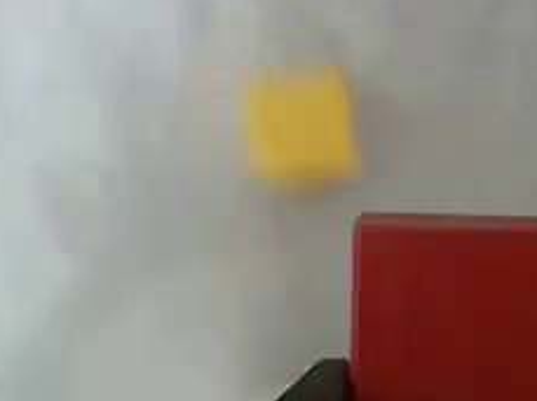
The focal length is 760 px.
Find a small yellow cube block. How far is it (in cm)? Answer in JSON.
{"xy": [301, 141], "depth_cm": 22.6}
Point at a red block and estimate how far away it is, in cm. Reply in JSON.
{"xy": [472, 287], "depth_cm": 9.1}
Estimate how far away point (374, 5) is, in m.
0.256
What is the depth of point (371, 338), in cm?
9.3
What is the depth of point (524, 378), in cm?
9.2
